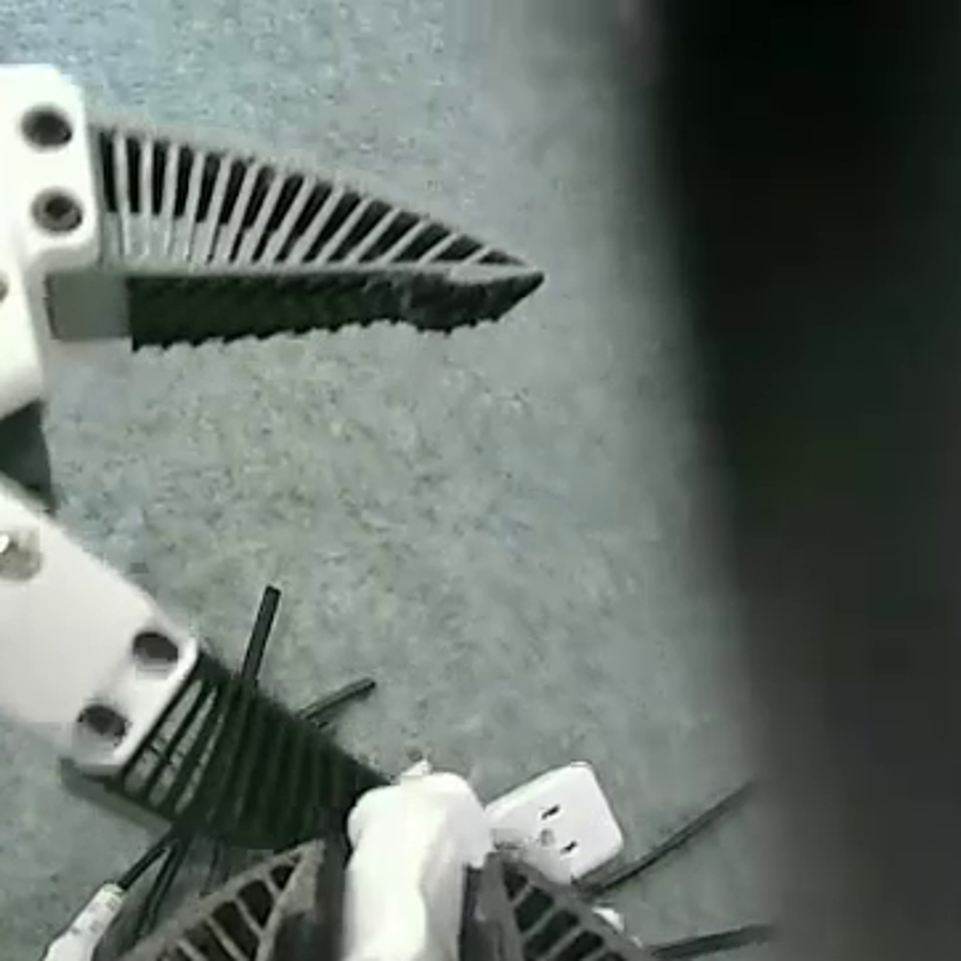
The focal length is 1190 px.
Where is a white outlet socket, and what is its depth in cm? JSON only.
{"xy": [553, 816], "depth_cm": 34.9}
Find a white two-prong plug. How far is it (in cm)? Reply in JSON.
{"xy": [383, 935], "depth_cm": 11.8}
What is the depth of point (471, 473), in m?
0.419
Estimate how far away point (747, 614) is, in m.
0.429
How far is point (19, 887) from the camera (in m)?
0.318
